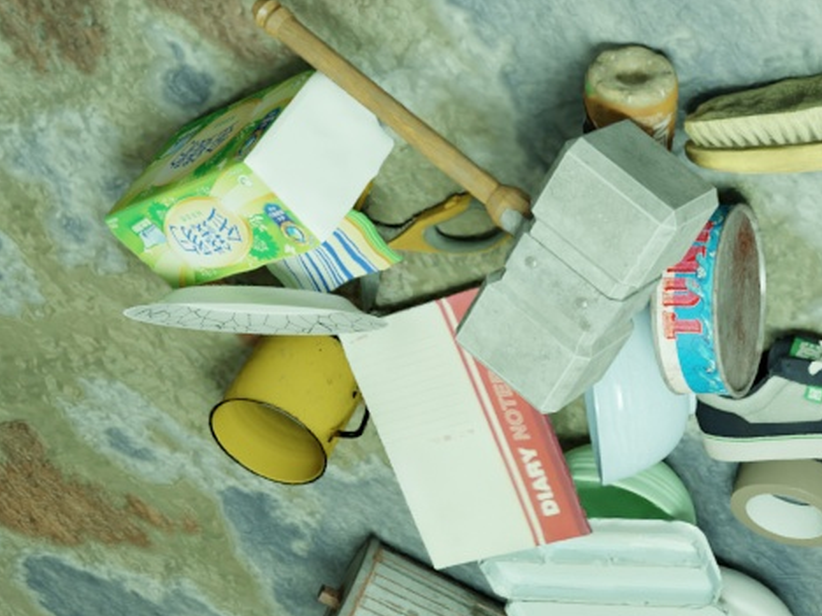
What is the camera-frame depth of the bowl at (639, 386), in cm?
115.7
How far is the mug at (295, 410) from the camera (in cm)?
130.3
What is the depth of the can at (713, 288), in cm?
108.0
